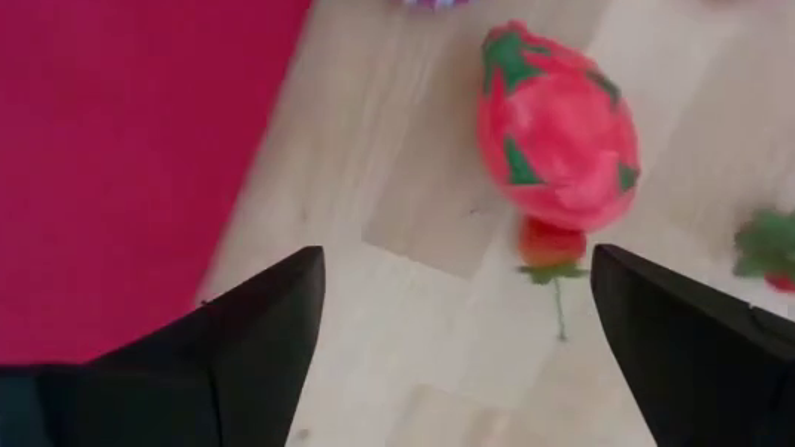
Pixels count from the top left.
**If the end effector wanted to touch the red-pink dragon fruit at pixel <560, 126>, how should it shift along each of its own axes?**
Right 3.2 cm; up 2.3 cm; forward 3.7 cm.

